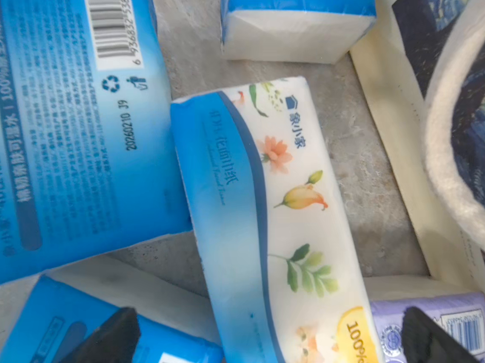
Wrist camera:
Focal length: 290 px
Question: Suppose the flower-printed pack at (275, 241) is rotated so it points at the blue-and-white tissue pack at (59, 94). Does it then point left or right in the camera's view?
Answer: left

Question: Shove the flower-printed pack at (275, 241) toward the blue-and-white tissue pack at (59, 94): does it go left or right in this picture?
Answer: left

